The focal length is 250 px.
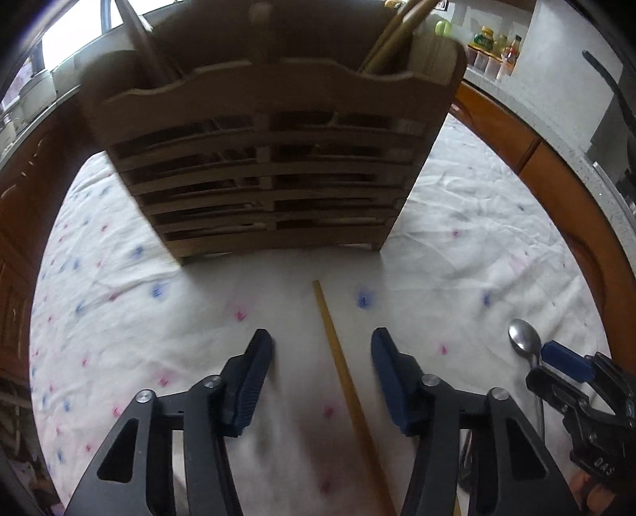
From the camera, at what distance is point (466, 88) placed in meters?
0.337

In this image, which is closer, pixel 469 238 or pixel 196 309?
pixel 196 309

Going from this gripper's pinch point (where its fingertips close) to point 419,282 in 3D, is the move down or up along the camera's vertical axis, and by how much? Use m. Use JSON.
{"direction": "up", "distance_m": 0.028}

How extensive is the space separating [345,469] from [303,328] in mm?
73

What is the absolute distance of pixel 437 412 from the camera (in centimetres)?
6.1

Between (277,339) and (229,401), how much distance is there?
1.78 inches

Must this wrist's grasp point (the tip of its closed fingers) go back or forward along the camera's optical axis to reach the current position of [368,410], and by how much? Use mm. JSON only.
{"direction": "back", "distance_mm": 31}

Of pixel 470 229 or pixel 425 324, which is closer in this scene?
pixel 425 324

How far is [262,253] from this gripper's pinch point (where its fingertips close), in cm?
5.7

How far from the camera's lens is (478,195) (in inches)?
7.30

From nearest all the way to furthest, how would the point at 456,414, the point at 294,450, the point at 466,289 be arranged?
the point at 456,414, the point at 294,450, the point at 466,289

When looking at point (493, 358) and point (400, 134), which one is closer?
point (400, 134)

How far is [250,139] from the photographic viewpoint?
0.070 m

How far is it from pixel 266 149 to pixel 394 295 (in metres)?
0.098

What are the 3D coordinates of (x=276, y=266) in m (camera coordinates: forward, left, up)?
(0.133, 0.025, 0.002)

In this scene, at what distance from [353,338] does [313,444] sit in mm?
56

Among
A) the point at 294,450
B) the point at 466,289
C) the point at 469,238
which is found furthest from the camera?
the point at 469,238

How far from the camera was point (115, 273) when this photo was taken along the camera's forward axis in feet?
0.391

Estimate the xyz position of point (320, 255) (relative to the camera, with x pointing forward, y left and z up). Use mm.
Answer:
(139, 1, 9)

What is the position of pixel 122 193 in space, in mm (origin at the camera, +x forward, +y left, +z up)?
(155, 176, 68)

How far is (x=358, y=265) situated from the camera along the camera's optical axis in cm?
13.7

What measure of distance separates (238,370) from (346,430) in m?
0.056

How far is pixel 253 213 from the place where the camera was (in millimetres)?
106

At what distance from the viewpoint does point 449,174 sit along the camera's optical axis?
0.194 meters

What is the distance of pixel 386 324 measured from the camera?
0.398ft

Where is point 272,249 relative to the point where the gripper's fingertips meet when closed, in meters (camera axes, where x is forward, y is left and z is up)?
(0.007, 0.027, 0.047)

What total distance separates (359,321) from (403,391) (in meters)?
0.051
